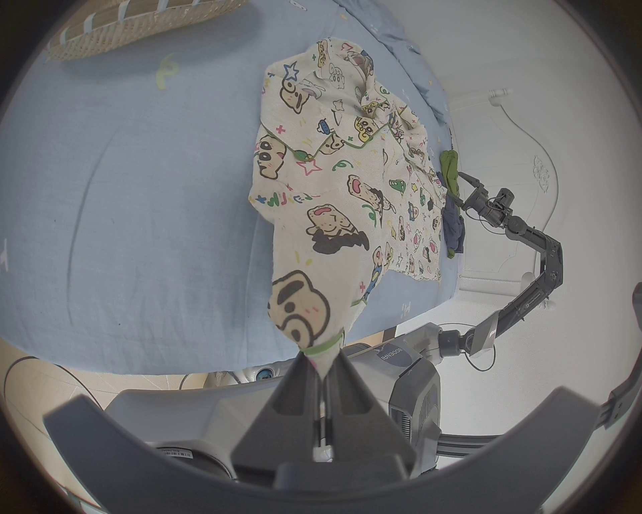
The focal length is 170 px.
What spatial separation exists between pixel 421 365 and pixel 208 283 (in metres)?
0.352

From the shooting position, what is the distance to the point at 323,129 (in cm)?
17.9

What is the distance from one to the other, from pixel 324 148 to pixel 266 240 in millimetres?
127

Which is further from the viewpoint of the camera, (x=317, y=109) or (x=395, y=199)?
(x=395, y=199)

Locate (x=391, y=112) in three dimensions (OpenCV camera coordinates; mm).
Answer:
(130, -267, 248)

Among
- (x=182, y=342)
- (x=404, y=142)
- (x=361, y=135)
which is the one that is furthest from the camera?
(x=404, y=142)

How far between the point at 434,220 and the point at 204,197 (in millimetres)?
556

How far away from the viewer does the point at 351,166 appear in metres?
0.179

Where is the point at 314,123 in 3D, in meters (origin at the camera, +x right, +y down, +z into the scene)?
(-0.008, -0.153, 0.169)

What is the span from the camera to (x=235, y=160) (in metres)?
0.131

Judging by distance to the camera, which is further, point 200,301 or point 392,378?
point 392,378

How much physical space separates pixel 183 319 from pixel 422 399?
0.317 m

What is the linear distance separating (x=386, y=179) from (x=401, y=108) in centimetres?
20.3

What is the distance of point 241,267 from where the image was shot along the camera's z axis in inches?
5.54

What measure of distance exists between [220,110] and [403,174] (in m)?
0.320

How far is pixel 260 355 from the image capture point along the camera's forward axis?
0.151m

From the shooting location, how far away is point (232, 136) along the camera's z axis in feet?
0.414

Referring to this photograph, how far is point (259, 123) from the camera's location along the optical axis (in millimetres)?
141

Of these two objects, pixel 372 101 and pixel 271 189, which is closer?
pixel 271 189

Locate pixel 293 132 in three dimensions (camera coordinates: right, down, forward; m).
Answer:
(-0.029, -0.129, 0.155)

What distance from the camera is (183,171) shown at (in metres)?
0.104

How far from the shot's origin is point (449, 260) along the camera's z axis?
26.26 inches

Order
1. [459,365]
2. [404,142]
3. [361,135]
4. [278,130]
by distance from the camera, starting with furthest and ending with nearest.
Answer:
1. [459,365]
2. [404,142]
3. [361,135]
4. [278,130]
